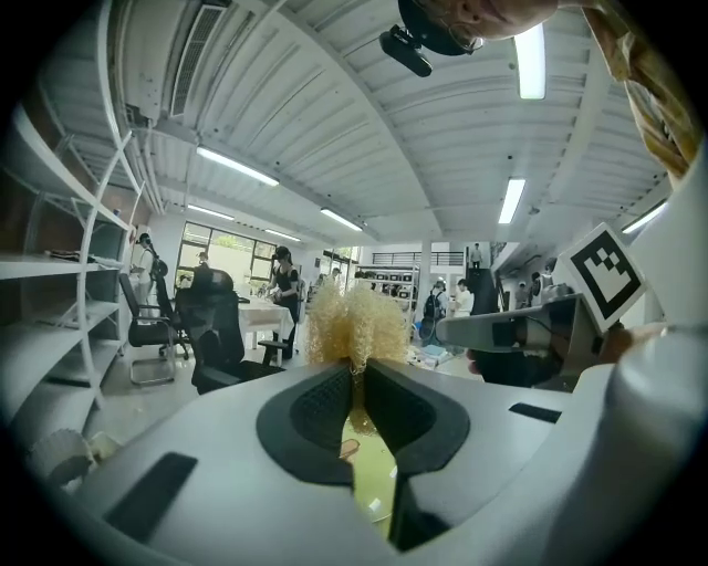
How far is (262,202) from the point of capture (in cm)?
352.1

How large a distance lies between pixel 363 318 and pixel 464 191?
3219mm

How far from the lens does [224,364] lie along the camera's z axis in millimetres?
921

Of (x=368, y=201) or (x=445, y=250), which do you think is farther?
(x=445, y=250)

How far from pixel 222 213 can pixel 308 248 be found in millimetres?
2803

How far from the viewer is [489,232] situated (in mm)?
3466

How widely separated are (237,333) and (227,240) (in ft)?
15.676

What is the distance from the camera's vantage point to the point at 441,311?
309.0cm

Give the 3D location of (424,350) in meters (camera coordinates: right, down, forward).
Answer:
(0.601, 0.625, 1.287)

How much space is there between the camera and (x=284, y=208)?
380.2cm

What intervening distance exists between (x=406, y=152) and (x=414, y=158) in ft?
0.833

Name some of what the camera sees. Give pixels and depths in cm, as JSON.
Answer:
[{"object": "scrubber", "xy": [356, 324], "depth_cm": 10.7}]

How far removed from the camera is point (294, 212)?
13.147 feet

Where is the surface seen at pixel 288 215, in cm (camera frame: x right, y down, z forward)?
(-176.1, -169.5, 417.4)

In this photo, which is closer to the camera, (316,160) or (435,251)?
(316,160)

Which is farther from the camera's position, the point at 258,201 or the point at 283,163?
the point at 258,201

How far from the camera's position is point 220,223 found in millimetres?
4194

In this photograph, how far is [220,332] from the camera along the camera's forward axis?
943mm
